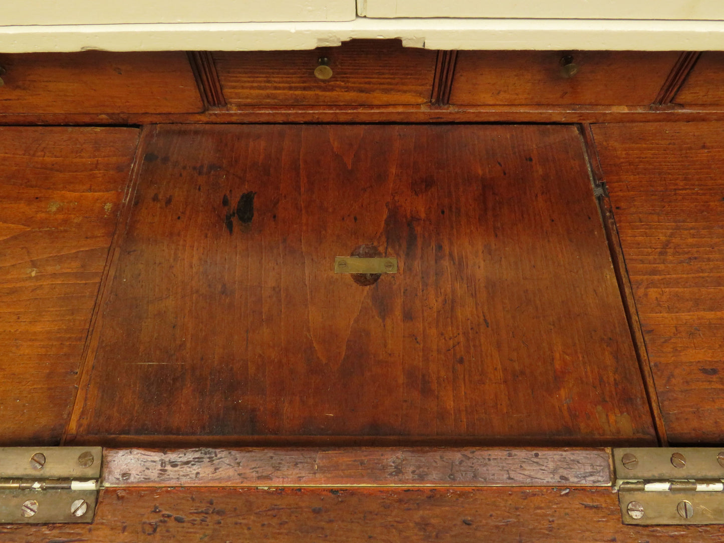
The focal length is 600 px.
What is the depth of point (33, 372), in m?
0.453
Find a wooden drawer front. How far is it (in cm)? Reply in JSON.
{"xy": [551, 76], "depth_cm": 51.0}
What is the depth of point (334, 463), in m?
0.416
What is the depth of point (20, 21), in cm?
43.6
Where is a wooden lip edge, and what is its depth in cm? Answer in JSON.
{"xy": [358, 466], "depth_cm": 41.5}
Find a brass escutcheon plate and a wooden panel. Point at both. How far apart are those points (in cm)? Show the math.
Brass escutcheon plate: at (366, 265), depth ≈ 49.1 cm
Wooden panel: at (340, 338), depth ≈ 46.4 cm
Gap across the image ≈ 6.0 cm
Depth gap = 49.1 − 46.4 = 2.7 cm
Straight-line distance = √(gap across the image² + depth gap²) = √(6.0² + 2.7²) = 6.6 cm
